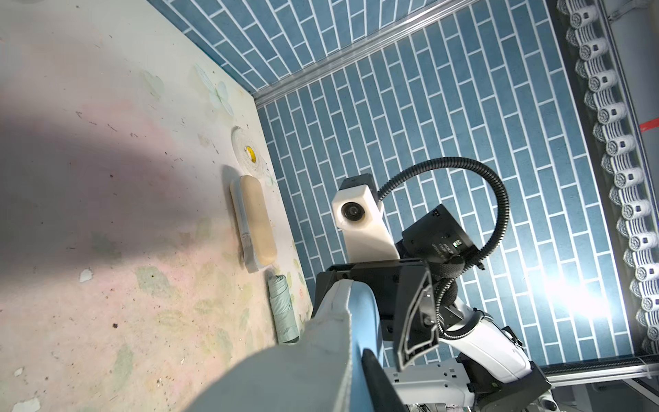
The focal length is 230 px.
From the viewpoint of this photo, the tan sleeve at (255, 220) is 17.5 inches away.
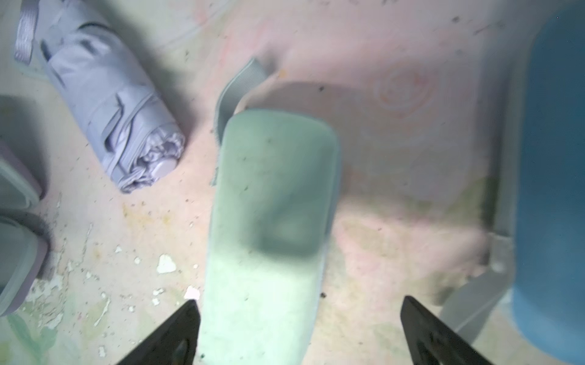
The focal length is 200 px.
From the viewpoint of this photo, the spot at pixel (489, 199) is 5.5 inches away.
